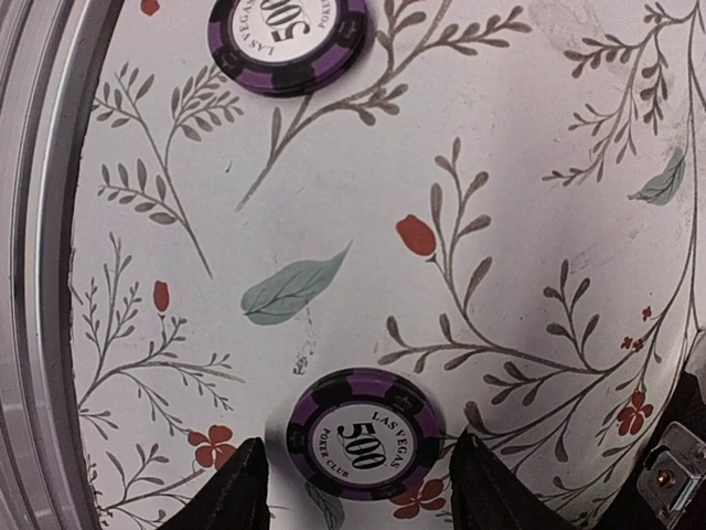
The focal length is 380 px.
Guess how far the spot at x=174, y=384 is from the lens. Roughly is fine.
98 mm

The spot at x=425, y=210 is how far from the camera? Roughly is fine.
87 mm

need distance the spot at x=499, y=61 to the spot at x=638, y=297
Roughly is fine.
75 mm

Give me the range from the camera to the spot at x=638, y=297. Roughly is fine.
85 mm

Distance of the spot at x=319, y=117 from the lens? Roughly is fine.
85 mm

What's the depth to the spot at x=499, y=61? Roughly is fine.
80 mm

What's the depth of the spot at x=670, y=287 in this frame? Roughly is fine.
84 mm

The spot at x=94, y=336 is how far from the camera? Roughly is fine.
98 mm

